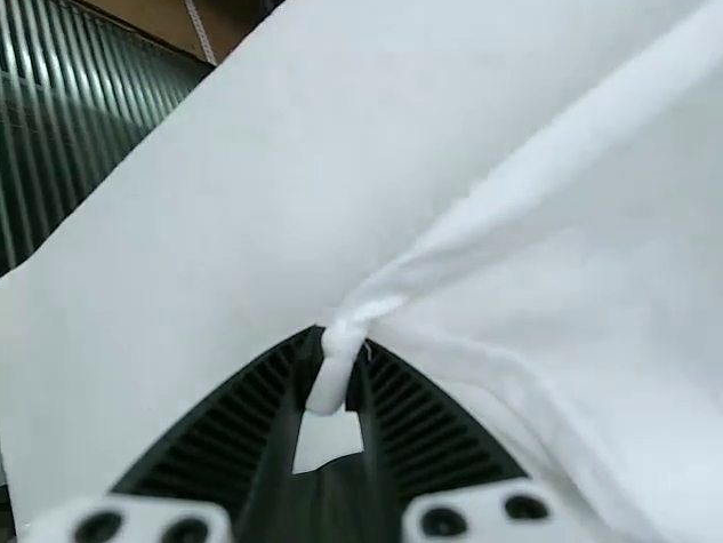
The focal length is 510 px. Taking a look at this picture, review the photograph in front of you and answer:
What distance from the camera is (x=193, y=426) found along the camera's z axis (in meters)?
0.092

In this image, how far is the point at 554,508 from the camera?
7.6cm

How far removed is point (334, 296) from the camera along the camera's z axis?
310mm

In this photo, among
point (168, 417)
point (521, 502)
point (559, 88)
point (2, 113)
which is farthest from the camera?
point (2, 113)

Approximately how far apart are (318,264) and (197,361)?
12.0 cm

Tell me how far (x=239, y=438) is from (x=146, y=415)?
0.330 metres

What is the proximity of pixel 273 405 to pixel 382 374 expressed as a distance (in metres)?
0.024

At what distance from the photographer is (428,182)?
0.287 m

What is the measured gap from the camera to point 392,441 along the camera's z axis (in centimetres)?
9.3

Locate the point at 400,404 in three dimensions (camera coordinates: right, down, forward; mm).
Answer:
(8, 26, 103)

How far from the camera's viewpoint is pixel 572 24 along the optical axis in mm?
258

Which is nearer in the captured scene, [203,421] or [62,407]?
[203,421]

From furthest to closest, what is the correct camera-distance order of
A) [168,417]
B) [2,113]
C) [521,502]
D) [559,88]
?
[2,113] > [168,417] > [559,88] > [521,502]

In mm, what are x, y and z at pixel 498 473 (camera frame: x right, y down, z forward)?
(23, 34, 86)

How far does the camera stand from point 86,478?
411 mm

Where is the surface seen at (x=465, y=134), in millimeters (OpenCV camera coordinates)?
(56, -74, 280)

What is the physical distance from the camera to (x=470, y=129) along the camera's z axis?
0.279 meters

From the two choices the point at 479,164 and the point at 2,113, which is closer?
the point at 479,164

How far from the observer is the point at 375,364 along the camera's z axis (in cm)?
11.7

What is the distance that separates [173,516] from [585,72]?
260 millimetres

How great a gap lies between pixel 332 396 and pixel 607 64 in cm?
21.7
